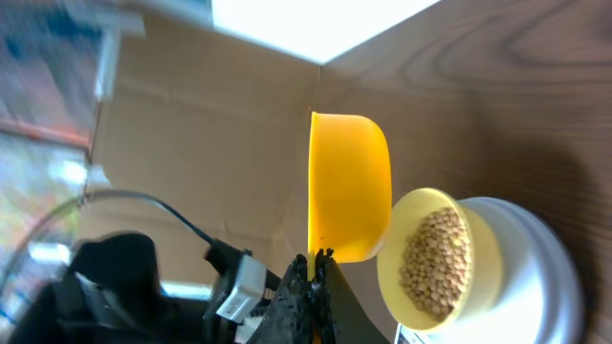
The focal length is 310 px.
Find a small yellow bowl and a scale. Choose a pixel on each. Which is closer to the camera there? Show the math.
Small yellow bowl: at (424, 201), depth: about 28.7 cm
Scale: at (538, 307), depth: about 20.9 cm
Comparison: 20.9 < 28.7
Closer: scale
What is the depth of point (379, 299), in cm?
44.1
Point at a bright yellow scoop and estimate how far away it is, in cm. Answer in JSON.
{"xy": [349, 166], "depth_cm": 10.9}
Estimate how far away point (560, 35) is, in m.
0.27
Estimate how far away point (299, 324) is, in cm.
6.2
